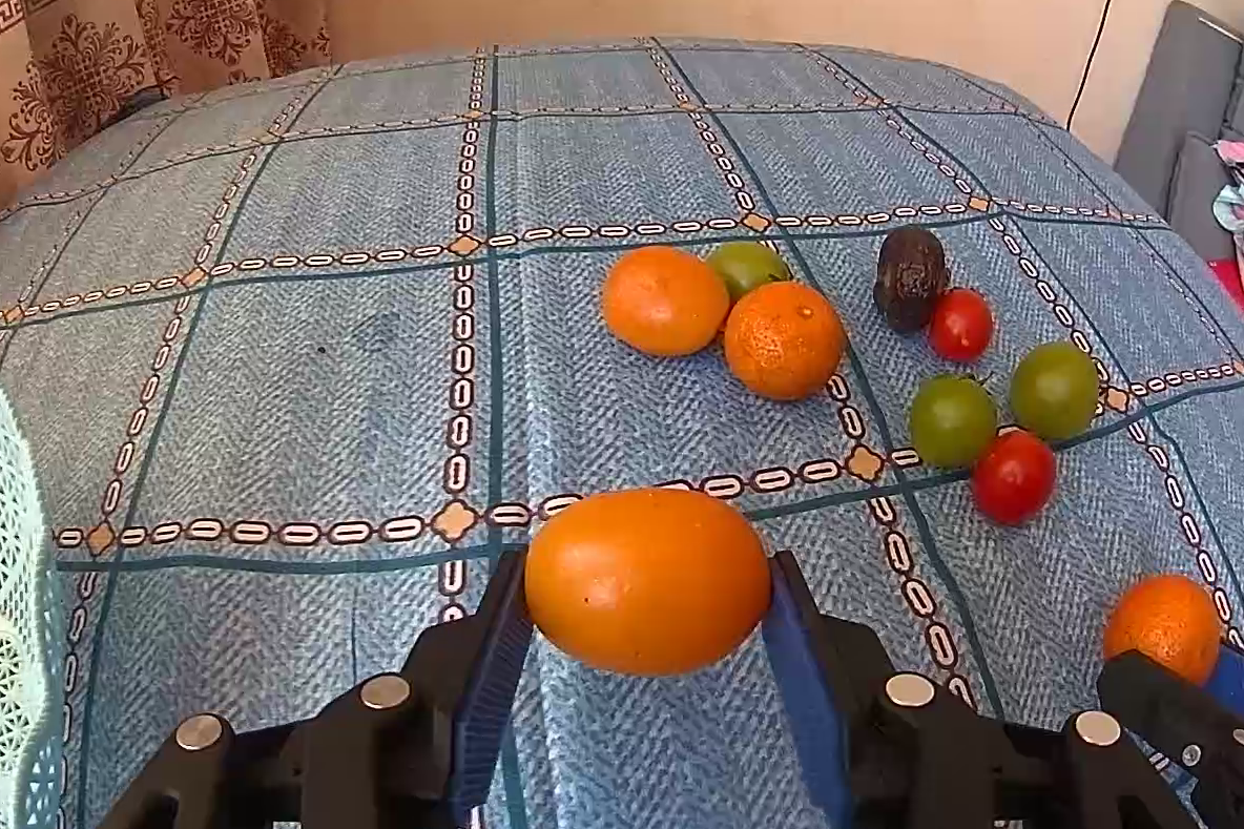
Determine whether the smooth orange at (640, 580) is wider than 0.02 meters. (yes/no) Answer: Yes
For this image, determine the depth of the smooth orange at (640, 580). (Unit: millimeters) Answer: Around 103 millimeters
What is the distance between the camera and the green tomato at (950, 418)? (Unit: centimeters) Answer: Around 18.5 centimeters
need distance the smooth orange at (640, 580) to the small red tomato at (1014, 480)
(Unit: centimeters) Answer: Around 13.2 centimeters
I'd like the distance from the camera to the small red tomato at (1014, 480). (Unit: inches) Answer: Around 6.8 inches
